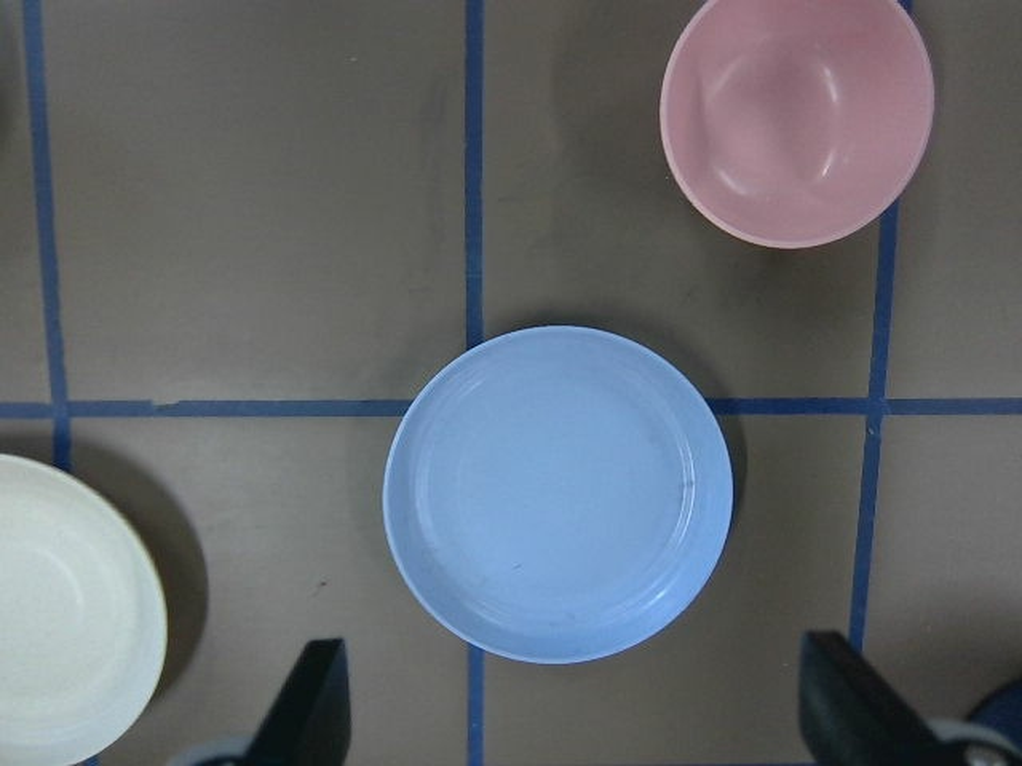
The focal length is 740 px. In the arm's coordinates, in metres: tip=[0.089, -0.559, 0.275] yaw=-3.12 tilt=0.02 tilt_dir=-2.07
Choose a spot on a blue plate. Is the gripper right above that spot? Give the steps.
Blue plate: pixel (559, 479)
Going straight down, the gripper lands at: (531, 435)
Error right in the picture ≈ 0.016 m
Error up in the picture ≈ -0.027 m
Picture right, in the arm's axes = (cos(yaw), sin(yaw)) = (cos(-3.12), sin(-3.12)) = (-1.000, -0.022)
Picture up, in the arm's axes = (-sin(yaw), cos(yaw)) = (0.022, -1.000)
Move = error right · picture right + error up · picture up = 0.016 · (-1.000, -0.022) + (-0.027) · (0.022, -1.000) = (-0.017, 0.027) m
New position = tip + move = (0.089, -0.559) + (-0.017, 0.027) = (0.072, -0.532) m
Distance to move = √((-0.017)² + 0.027²) = 0.032 m
Lined up (within 0.02 m)? 0.032 ≥ 0.02, so no
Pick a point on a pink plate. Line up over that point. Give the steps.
Pink plate: pixel (796, 102)
Going straight down, the gripper lands at: (531, 435)
Error right in the picture ≈ 0.149 m
Error up in the picture ≈ 0.184 m
Picture right, in the arm's axes = (cos(yaw), sin(yaw)) = (cos(-3.12), sin(-3.12)) = (-1.000, -0.022)
Picture up, in the arm's axes = (-sin(yaw), cos(yaw)) = (0.022, -1.000)
Move = error right · picture right + error up · picture up = 0.149 · (-1.000, -0.022) + 0.184 · (0.022, -1.000) = (-0.145, -0.187) m
New position = tip + move = (0.089, -0.559) + (-0.145, -0.187) = (-0.056, -0.746) m
Distance to move = √((-0.145)² + (-0.187)²) = 0.237 m
Lined up to begin with (within 0.02 m)? 0.237 ≥ 0.02, so no
